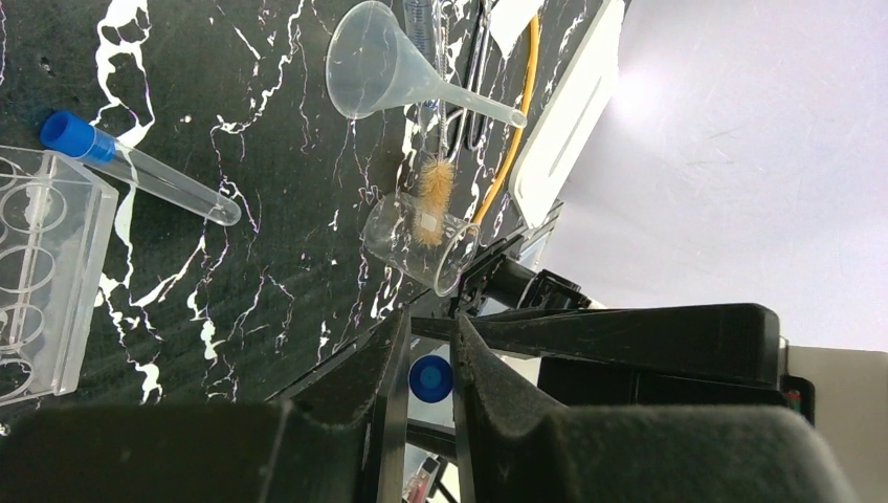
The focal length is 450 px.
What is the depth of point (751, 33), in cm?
63.1
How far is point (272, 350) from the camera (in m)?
0.303
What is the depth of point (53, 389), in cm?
14.6
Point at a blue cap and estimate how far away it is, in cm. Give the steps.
Pixel: (69, 135)
Opposite edges: (71, 157), (85, 123)
Apparent size = sqrt((85 - 71)**2 + (157 - 123)**2) = 37 px
Physical size ~ 1.2 cm
Distance = focal length * physical size / apparent size = 450 * 1.2 / 37 = 14.6 cm
